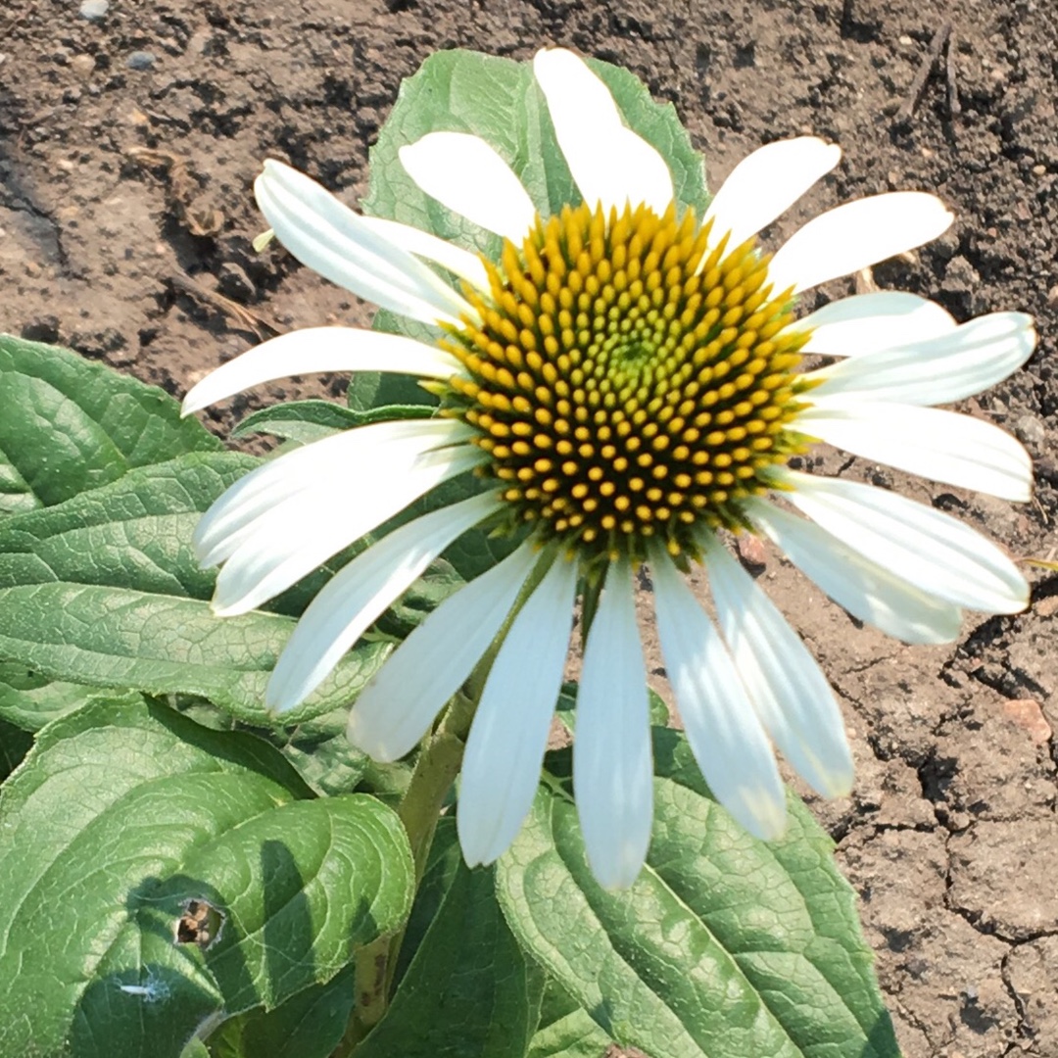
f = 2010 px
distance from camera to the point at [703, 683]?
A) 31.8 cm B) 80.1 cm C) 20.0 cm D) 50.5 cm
C)
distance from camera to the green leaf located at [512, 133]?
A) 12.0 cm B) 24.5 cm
B)
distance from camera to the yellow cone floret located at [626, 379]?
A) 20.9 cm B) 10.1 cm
A)
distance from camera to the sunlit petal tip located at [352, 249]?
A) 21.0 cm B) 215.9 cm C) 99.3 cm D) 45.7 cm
A)
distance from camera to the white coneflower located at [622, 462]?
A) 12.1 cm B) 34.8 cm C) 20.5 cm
C)
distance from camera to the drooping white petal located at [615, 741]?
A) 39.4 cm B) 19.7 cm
B)
